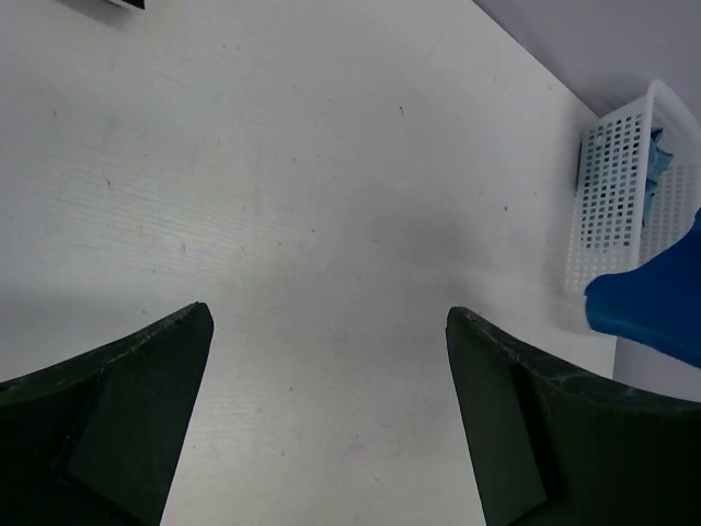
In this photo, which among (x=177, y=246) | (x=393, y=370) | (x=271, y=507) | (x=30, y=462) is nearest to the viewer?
(x=30, y=462)

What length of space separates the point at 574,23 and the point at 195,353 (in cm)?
60.8

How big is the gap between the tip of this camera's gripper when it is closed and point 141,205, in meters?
0.206

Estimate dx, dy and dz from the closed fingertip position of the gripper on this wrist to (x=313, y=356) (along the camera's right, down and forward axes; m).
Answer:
(-0.020, 0.063, 0.235)

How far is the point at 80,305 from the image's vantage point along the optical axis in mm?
275

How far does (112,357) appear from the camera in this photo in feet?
0.312

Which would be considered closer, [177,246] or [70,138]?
[70,138]

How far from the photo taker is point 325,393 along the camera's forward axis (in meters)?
0.393

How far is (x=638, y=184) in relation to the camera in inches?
21.86

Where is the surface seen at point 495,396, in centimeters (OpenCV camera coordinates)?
(3.6, 3.0, 10.0)

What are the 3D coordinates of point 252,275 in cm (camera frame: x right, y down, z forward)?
(-7.2, 0.7, 34.6)

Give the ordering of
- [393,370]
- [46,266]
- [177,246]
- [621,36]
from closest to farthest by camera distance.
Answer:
[46,266] → [177,246] → [393,370] → [621,36]

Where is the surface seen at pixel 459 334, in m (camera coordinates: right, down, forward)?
(0.036, 0.021, 0.132)

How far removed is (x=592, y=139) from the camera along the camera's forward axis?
0.646 m

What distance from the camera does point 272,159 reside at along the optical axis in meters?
0.353

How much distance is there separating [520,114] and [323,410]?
0.454 m

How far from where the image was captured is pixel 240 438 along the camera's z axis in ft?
1.131

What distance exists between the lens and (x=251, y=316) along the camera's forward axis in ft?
1.137

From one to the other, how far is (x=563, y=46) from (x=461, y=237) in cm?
31.1

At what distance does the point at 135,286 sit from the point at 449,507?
1.434 feet

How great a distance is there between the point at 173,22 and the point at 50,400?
313mm

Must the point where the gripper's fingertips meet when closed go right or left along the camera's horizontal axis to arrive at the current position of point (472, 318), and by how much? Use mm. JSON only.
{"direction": "right", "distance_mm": 44}

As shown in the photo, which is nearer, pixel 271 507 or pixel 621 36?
pixel 271 507

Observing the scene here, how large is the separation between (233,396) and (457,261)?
0.954 ft

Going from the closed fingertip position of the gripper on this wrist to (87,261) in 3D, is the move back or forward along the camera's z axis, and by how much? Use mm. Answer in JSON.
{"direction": "forward", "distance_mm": 127}

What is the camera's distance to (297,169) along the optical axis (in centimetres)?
36.8
